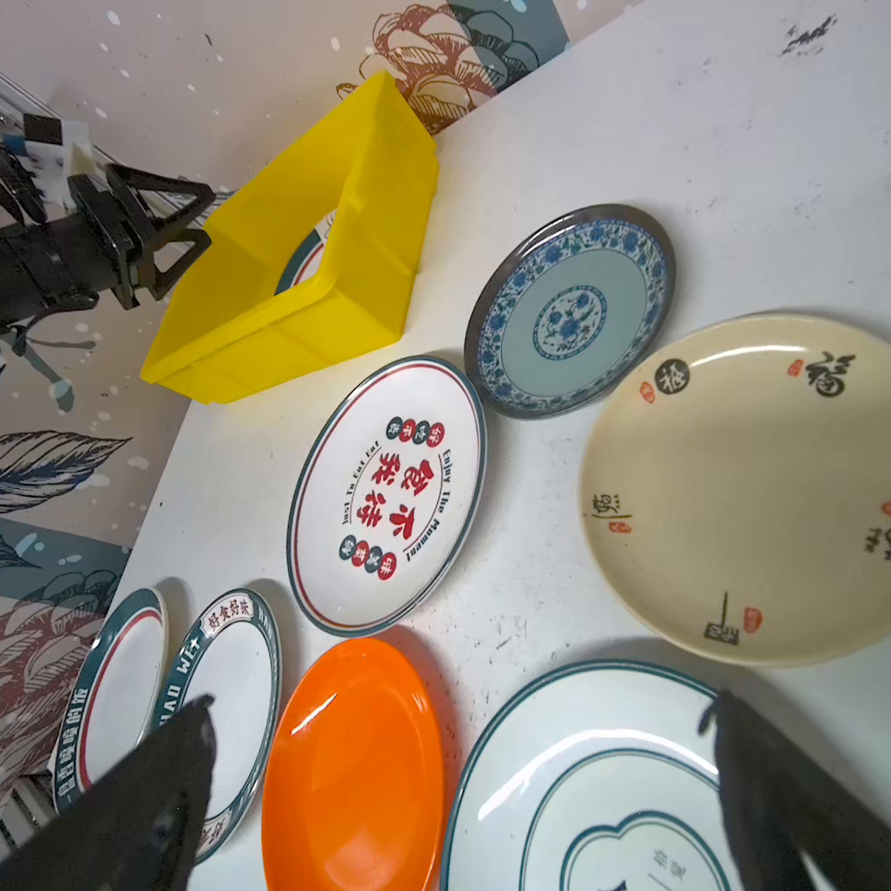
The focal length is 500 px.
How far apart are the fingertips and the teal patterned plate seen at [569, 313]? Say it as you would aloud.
Eleven inches
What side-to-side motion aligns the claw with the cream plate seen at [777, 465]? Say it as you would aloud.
Six inches right
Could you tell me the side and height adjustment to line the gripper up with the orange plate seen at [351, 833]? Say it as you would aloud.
Three inches left / nine inches down
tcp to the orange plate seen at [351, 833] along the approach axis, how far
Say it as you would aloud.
Four inches
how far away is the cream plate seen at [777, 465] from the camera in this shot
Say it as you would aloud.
Nine inches
